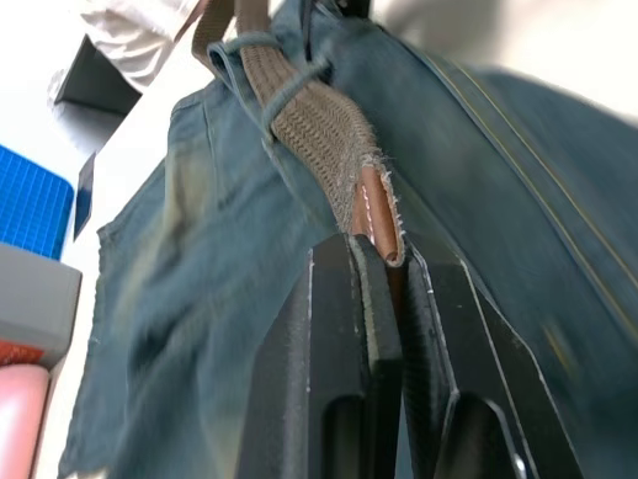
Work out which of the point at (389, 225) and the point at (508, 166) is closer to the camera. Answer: the point at (389, 225)
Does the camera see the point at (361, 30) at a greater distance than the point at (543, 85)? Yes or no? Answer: yes
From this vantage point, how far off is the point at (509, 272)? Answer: 16.3 cm
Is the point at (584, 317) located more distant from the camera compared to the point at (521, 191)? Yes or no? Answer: no
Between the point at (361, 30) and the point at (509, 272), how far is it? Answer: 17.6 cm
